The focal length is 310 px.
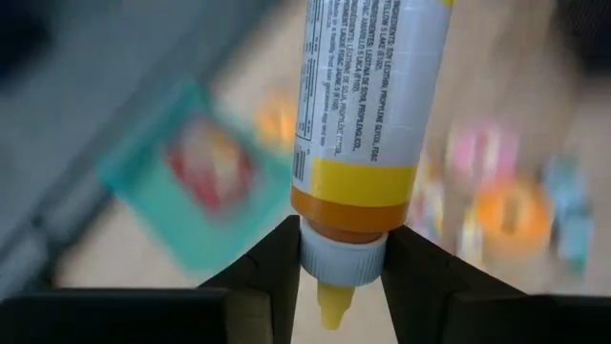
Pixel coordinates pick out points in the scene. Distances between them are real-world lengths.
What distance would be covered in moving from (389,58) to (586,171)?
18.17 inches

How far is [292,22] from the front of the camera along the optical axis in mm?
619

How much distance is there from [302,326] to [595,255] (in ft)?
1.130

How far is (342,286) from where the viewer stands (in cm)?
8.9

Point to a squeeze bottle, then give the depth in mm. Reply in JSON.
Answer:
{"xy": [371, 105], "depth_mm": 73}

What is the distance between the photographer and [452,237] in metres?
0.381

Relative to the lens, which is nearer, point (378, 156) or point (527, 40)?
point (378, 156)

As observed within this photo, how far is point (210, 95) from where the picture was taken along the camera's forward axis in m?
0.566

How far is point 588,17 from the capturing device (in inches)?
18.40

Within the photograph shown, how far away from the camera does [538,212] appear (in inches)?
14.36

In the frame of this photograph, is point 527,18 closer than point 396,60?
No

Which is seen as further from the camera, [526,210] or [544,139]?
[544,139]

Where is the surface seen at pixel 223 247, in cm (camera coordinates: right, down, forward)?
(-11.7, 10.1, 42.9)

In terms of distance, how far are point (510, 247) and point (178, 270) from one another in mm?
429

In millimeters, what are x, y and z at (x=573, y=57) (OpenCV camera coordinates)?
(399, -177, 461)

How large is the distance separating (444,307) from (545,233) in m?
0.395

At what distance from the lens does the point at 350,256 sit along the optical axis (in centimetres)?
8.6

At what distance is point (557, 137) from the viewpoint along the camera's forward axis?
0.414 meters
